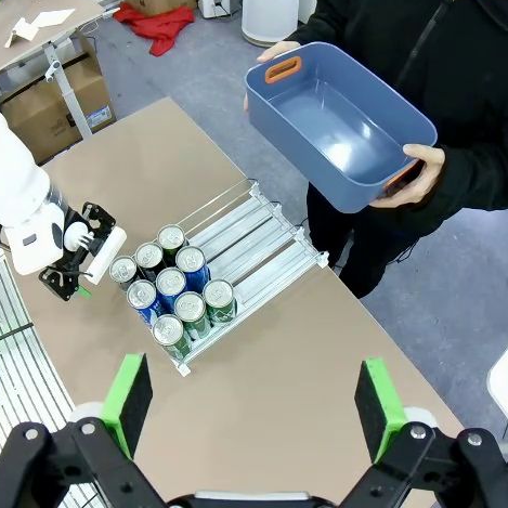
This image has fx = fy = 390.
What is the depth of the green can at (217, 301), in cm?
62.4
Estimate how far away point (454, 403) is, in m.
1.520
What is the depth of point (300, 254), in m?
0.823
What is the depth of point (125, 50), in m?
2.476
